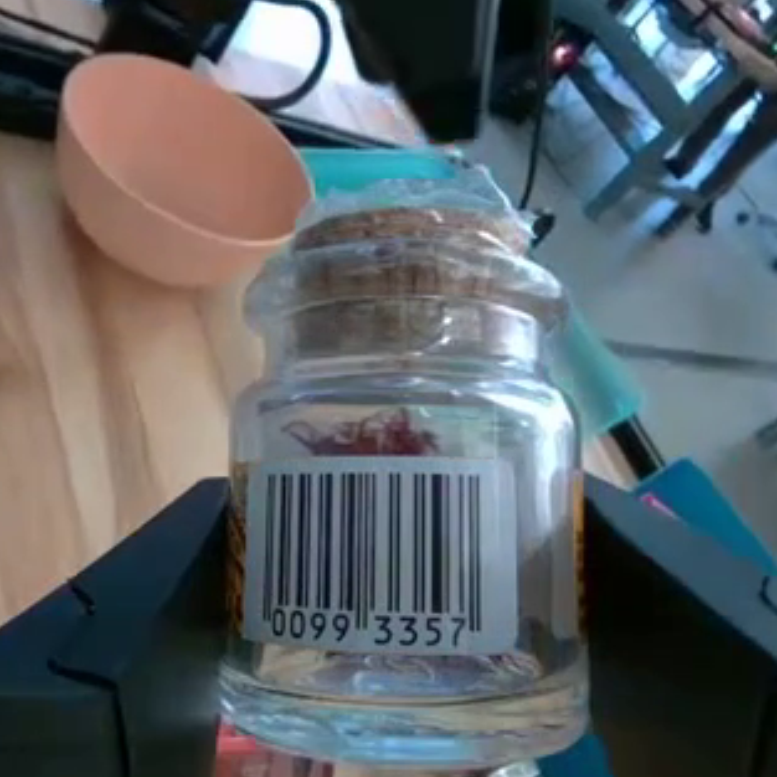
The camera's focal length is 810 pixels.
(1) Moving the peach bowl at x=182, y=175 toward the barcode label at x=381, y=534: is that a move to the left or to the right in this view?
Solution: right
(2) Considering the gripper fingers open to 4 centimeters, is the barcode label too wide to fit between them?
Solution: no
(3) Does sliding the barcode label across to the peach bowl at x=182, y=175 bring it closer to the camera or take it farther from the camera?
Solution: farther
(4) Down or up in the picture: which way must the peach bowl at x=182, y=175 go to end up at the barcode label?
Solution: down
